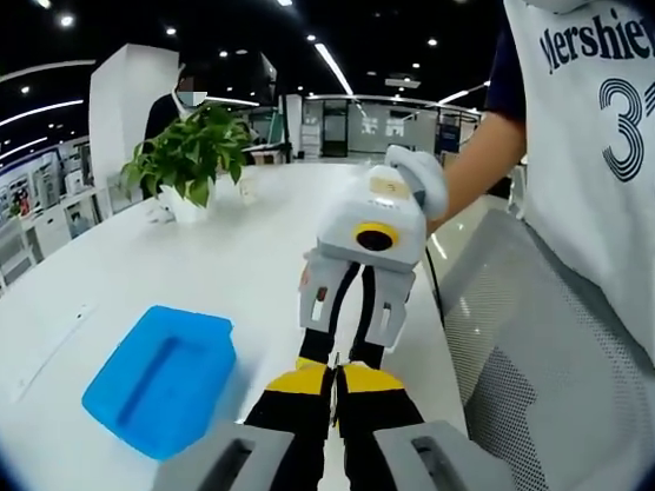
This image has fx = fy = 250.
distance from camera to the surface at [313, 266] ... 190 mm.
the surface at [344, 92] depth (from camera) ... 5238 mm.
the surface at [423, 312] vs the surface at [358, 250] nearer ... The surface at [358, 250].
